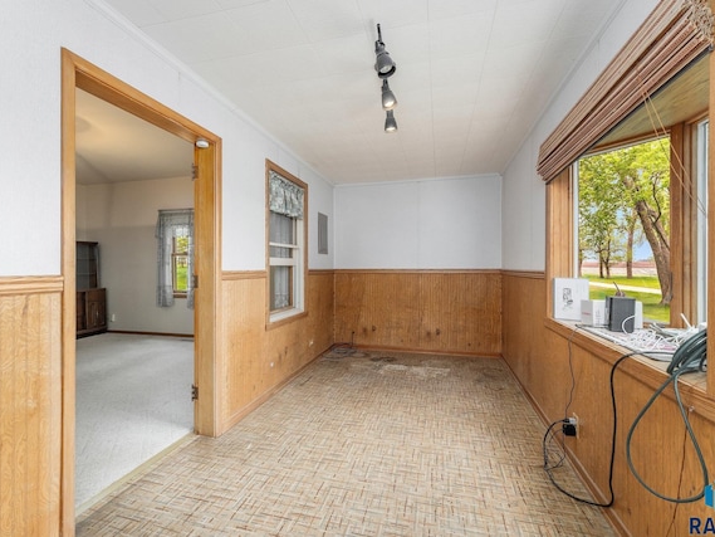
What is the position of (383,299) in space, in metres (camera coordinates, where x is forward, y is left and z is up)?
(5.10, -0.38, -0.46)

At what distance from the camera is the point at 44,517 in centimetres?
136

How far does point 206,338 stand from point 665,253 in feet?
9.80

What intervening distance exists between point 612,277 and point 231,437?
2.90 metres

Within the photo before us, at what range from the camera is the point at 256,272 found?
9.77 feet

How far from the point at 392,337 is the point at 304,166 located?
2684mm

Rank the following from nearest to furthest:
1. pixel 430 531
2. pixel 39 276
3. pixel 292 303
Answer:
pixel 39 276, pixel 430 531, pixel 292 303

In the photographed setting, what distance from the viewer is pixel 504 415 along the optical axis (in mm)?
2824

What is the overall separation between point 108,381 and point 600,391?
13.8 ft

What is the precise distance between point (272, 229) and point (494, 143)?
7.97 ft

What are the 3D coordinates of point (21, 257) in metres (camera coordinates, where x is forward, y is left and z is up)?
(1.29, 1.31, 0.04)

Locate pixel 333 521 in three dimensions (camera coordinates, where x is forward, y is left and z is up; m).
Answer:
(1.65, 0.12, -1.21)

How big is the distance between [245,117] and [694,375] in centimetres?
310

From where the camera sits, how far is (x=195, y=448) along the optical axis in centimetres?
226

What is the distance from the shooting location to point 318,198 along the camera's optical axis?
469 cm

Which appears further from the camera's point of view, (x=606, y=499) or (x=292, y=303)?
(x=292, y=303)

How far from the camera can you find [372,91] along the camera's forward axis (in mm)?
2434

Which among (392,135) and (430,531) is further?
(392,135)

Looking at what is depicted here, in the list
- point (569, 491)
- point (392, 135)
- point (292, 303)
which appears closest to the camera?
point (569, 491)

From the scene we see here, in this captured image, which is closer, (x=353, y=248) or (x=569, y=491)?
(x=569, y=491)

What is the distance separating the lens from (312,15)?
169 cm

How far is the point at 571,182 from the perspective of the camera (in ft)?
8.42

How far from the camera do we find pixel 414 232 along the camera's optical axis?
5.04m
